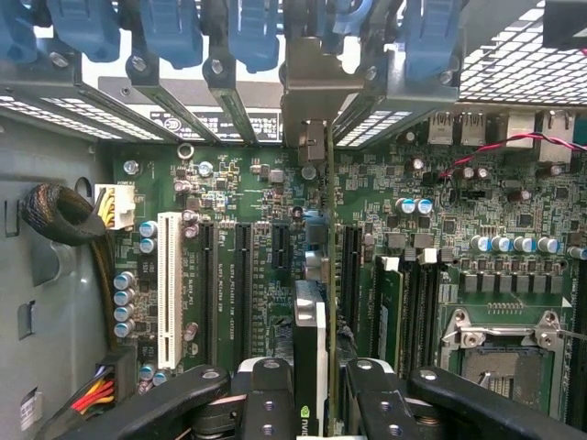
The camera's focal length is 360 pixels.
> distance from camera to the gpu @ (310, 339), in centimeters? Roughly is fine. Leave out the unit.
12
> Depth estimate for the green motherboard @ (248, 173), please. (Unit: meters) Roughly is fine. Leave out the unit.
0.21
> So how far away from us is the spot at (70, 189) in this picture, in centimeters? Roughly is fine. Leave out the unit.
16
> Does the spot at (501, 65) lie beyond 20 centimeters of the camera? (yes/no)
no
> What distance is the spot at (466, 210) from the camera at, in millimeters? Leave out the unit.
210
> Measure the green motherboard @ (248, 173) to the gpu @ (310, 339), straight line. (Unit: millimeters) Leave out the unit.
111
